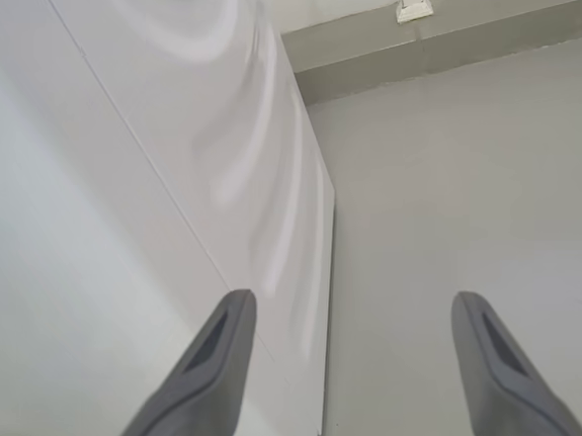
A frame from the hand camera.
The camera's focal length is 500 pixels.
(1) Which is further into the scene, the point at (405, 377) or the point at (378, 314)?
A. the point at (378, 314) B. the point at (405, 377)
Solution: A
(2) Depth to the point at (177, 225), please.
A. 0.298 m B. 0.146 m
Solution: A
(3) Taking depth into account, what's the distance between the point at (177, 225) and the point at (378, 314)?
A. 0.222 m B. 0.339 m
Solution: B
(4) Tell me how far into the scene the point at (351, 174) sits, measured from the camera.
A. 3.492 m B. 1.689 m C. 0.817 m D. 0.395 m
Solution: C
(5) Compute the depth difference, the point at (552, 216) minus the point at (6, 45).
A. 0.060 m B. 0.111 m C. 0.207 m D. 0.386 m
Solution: D
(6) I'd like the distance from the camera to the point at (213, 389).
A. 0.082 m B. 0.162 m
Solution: A
